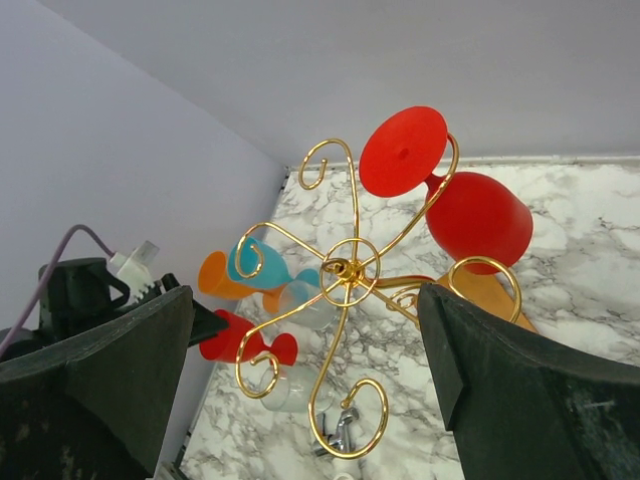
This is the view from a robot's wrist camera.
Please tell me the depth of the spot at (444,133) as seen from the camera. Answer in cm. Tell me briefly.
Roughly 26.9 cm from the viewpoint.
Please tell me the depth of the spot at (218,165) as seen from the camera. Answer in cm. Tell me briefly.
Roughly 88.7 cm from the viewpoint.
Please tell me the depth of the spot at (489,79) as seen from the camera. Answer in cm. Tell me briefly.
Roughly 48.7 cm from the viewpoint.
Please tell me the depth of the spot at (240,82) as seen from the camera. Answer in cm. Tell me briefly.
Roughly 69.6 cm from the viewpoint.
